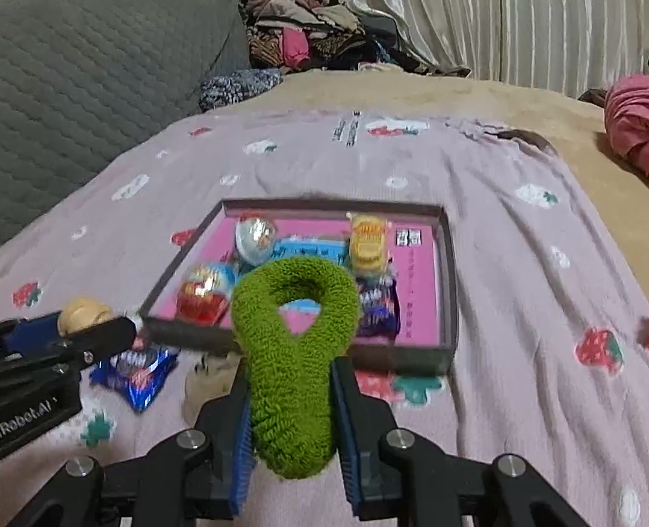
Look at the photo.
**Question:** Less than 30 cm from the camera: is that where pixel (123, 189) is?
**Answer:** No

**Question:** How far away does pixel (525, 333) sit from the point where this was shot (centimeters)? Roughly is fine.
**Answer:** 31 cm

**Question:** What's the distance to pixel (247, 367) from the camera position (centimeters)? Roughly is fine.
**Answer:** 10 cm

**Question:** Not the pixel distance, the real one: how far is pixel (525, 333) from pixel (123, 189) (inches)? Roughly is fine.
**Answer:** 27 in

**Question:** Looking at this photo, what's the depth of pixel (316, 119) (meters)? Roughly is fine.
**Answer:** 0.83 m

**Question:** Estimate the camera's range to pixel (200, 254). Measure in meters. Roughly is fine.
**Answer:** 0.45 m

